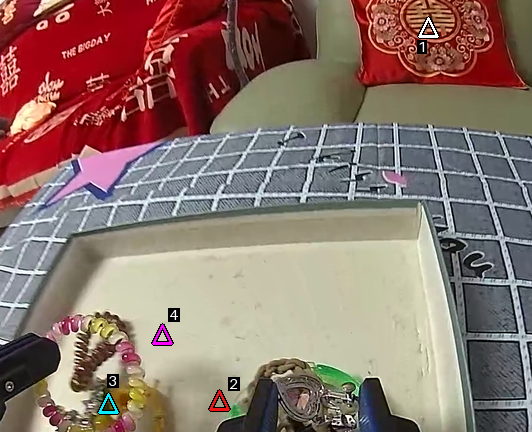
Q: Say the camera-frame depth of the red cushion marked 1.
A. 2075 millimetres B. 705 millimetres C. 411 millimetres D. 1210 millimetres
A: B
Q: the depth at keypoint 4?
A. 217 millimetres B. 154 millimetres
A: A
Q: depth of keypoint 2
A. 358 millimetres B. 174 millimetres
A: B
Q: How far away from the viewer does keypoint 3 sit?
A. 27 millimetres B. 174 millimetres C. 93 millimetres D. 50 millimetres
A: B
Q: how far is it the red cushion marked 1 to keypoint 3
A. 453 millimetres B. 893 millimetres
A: B
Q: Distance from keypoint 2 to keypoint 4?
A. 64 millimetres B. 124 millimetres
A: A
